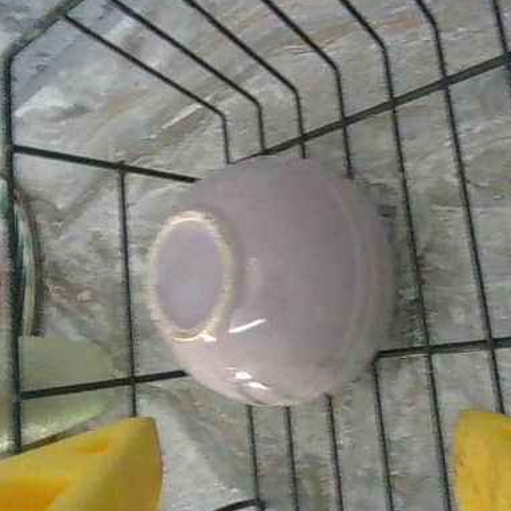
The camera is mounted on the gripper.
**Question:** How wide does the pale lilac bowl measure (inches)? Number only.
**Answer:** 4.0

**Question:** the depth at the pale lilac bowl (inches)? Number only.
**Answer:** 7.5

